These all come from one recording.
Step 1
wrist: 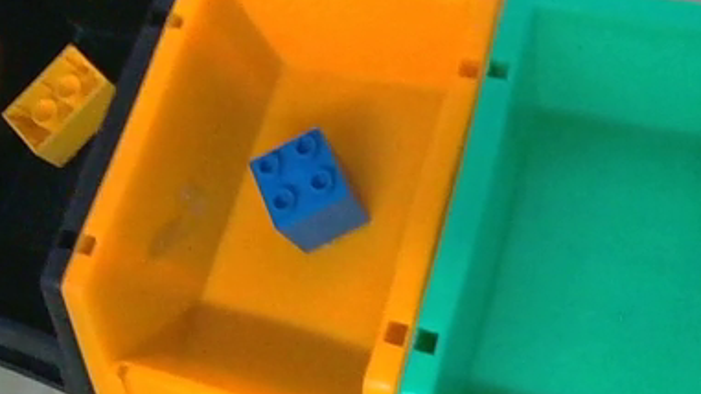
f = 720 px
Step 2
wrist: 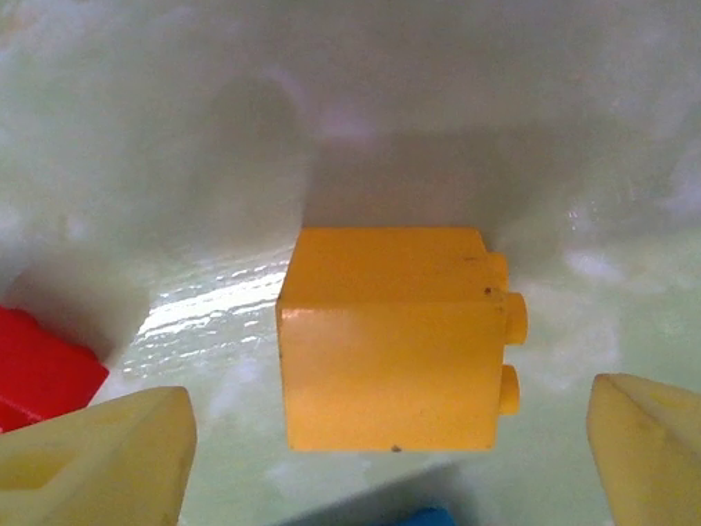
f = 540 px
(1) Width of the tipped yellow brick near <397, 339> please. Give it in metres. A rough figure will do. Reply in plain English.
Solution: A gripper closing on the tipped yellow brick near <397, 339> needs an opening of about 0.05 m.
